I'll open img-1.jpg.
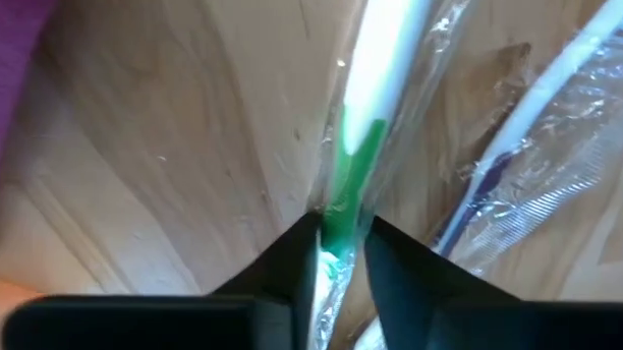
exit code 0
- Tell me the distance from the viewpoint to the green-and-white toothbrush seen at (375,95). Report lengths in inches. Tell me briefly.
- About 3.4 in.
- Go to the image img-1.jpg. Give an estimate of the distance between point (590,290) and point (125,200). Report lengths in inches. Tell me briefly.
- I'd say 7.5 in.
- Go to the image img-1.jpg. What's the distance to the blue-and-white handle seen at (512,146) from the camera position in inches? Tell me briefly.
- 3.8 in, roughly.
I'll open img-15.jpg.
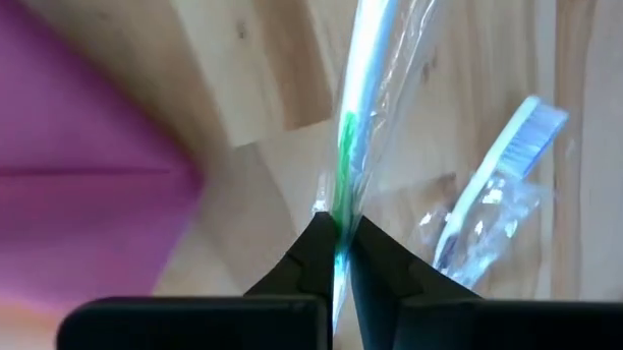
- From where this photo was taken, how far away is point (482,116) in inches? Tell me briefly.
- About 5.5 in.
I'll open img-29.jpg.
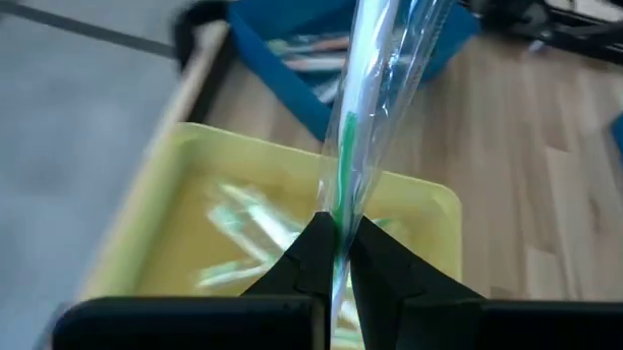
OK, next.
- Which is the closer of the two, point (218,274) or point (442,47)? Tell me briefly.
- That's point (218,274).
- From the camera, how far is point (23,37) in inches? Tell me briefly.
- Somewhere near 54.9 in.
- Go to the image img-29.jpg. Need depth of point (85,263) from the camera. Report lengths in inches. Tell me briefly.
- It's roughly 40.8 in from the lens.
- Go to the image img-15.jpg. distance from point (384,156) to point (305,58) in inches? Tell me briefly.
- ~2.1 in
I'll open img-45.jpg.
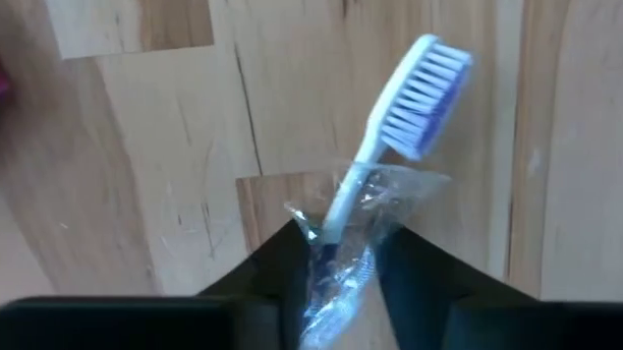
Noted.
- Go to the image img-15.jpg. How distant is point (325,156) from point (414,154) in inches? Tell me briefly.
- They're about 1.5 in apart.
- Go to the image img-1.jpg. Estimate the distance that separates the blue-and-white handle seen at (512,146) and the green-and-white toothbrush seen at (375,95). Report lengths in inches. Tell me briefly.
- Looks like 1.8 in.
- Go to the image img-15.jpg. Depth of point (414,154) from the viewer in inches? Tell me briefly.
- It's roughly 5.7 in from the lens.
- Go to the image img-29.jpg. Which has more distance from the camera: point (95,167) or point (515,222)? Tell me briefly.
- Point (95,167) is the farther one.
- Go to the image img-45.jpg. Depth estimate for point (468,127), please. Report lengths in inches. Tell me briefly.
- Its depth is about 3.7 in.
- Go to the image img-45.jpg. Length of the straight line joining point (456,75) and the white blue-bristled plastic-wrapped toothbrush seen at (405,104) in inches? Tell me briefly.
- Best guess: 0.5 in.
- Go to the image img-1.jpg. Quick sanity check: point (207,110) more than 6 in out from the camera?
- No.
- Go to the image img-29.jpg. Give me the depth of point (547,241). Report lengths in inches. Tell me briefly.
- Close to 14.2 in.
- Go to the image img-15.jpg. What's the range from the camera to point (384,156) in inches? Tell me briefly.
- Looks like 5.7 in.
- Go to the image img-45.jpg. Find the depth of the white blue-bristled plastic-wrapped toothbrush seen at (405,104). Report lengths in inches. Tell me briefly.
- 3.1 in or so.
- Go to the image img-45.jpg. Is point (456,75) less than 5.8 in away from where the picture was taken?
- Yes.
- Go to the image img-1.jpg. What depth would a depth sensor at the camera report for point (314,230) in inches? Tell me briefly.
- 3.7 in from the camera.
